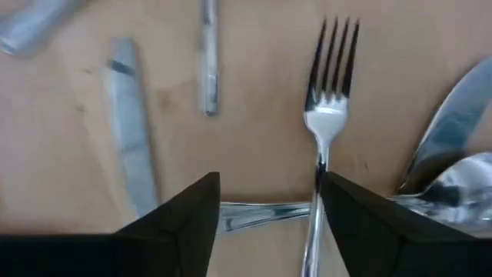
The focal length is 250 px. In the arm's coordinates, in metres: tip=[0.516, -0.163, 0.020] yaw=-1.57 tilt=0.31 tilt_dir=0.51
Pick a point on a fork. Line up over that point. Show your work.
Fork: pixel (327, 115)
Going straight down, the gripper lands at: (273, 173)
Error right in the image ≈ 0.026 m
Error up in the image ≈ 0.030 m
Image right, in the arm's axes = (cos(yaw), sin(yaw)) = (cos(-1.57), sin(-1.57)) = (0.001, -1.000)
Image up, in the arm's axes = (-sin(yaw), cos(yaw)) = (1.000, 0.001)
Move = error right × image right + error up × image up = 0.026 × (0.001, -1.000) + 0.030 × (1.000, 0.001) = (0.030, -0.026) m
Target = tip + move = (0.516, -0.163) + (0.030, -0.026) = (0.546, -0.189) m
Distance to move = √(0.030² + (-0.026)²) = 0.040 m
Lined up to begin with (within 0.02 m)? 0.040 ≥ 0.02, so no
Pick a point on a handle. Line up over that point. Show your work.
Handle: pixel (257, 213)
Going straight down, the gripper lands at: (273, 173)
Error right in the image ≈ -0.008 m
Error up in the image ≈ -0.021 m
Image right, in the arm's axes = (cos(yaw), sin(yaw)) = (cos(-1.57), sin(-1.57)) = (0.001, -1.000)
Image up, in the arm's axes = (-sin(yaw), cos(yaw)) = (1.000, 0.001)
Move = error right × image right + error up × image up = -0.008 × (0.001, -1.000) + (-0.021) × (1.000, 0.001) = (-0.021, 0.008) m
Target = tip + move = (0.516, -0.163) + (-0.021, 0.008) = (0.495, -0.155) m
Distance to move = √((-0.021)² + 0.008²) = 0.022 m
Lined up to begin with (within 0.02 m)? 0.022 ≥ 0.02, so no
